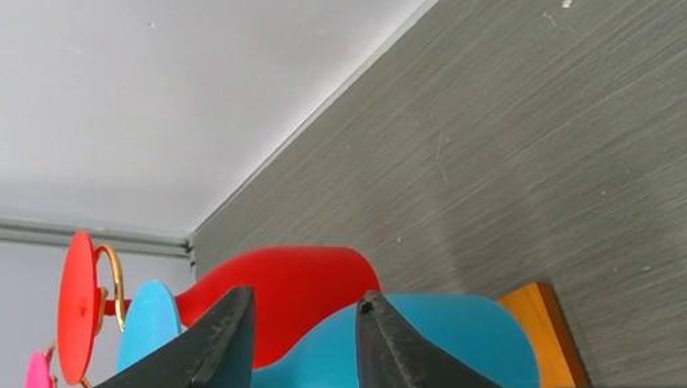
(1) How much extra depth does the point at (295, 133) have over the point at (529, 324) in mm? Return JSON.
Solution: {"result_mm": 340}
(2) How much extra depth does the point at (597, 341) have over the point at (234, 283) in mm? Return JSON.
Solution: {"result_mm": 113}
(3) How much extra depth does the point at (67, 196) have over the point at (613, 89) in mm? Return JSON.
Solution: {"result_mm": 392}
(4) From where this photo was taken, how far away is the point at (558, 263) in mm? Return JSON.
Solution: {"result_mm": 459}
